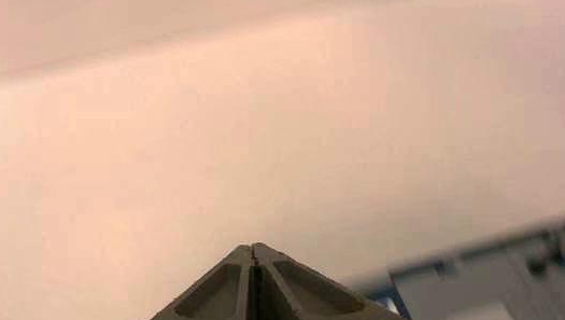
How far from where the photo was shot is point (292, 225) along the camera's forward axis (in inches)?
18.53

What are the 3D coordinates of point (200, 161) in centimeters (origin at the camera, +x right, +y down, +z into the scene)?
(-9.0, 0.1, 50.2)

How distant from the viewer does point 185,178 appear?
0.49m

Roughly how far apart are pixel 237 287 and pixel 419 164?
458 millimetres

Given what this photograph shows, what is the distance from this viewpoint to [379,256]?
1.520 feet

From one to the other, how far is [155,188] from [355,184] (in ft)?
0.69

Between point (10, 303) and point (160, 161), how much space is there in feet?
0.67

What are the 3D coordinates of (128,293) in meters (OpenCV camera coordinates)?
(-0.141, 0.123, 0.410)

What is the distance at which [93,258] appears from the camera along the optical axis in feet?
1.39

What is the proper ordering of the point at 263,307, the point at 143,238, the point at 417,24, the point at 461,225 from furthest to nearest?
the point at 417,24
the point at 461,225
the point at 143,238
the point at 263,307

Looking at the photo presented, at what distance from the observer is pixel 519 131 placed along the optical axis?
0.58 m

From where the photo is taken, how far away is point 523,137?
57.2 cm

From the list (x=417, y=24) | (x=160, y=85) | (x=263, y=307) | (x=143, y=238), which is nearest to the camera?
(x=263, y=307)

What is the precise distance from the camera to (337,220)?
1.575 ft

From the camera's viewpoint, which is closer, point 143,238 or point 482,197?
point 143,238

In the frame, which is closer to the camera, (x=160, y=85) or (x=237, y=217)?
(x=237, y=217)

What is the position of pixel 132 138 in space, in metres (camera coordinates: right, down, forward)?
(-0.168, -0.024, 0.509)

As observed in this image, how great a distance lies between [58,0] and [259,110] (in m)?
0.26

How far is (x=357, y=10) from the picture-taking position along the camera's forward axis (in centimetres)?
67.4

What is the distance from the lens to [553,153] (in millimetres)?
563

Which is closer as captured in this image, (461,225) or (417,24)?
(461,225)

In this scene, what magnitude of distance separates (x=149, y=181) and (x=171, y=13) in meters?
0.24

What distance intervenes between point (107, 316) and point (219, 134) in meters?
0.23
